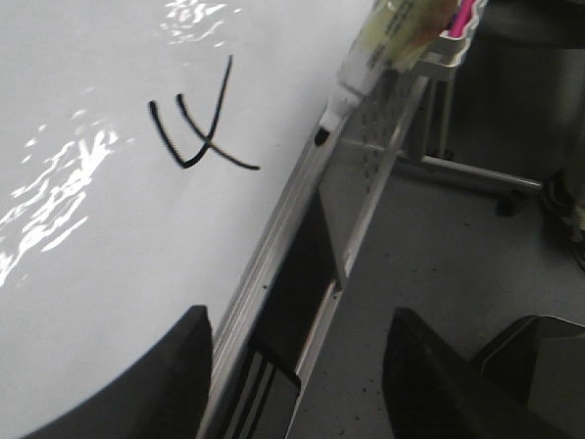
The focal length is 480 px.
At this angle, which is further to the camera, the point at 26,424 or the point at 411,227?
the point at 411,227

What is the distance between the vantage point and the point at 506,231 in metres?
1.15

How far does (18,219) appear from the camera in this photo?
21.4 centimetres

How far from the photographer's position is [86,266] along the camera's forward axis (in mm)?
229

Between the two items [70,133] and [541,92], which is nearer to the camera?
[70,133]

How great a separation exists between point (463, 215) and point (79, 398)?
109.3 centimetres

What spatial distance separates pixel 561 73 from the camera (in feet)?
4.29

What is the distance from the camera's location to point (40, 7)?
0.23m

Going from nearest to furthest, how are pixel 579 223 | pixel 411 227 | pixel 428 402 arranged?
pixel 428 402
pixel 579 223
pixel 411 227

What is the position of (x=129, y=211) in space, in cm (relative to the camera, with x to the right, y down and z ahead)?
(-8.1, -0.4, 24.3)

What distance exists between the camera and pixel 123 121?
24.4cm

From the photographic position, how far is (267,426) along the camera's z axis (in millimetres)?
500

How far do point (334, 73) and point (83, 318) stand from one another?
0.723ft

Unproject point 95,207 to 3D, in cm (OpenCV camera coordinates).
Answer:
(-9.4, -0.6, 23.4)

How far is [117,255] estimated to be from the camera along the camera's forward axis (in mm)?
238

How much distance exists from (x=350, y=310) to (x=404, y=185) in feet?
1.17

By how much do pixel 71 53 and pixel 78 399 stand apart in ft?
0.53

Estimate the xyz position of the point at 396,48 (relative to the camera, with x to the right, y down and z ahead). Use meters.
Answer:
(0.037, -0.061, 0.170)

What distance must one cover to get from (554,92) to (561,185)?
35.0 centimetres

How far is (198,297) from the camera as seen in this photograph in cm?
26.1

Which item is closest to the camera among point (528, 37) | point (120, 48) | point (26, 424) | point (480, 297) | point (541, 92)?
point (26, 424)

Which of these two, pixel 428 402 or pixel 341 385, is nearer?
pixel 428 402

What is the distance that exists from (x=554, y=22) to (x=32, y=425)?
934 mm
